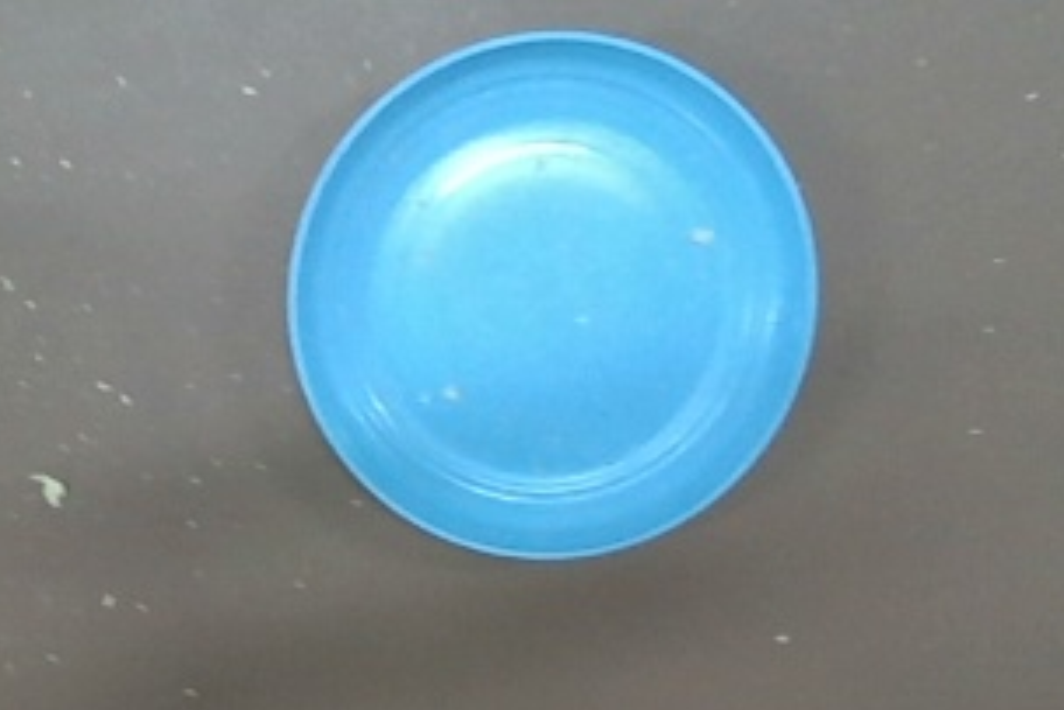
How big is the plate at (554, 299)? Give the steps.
Real size ≈ 19.8 cm
Opposite edges: (288, 295), (817, 295)
Size in pixels = 817 − 288 = 529 px
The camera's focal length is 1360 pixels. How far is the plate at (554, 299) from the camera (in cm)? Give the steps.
Distance from the camera = focal length × real size / size in pixels = 1360 × 19.8 / 529 = 50.9 cm
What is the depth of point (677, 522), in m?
0.53
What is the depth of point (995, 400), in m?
0.54
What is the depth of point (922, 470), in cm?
55.0
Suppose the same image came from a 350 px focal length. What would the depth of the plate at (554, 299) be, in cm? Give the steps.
Distance from the camera = focal length × real size / size in pixels = 350 × 19.8 / 529 = 13.1 cm
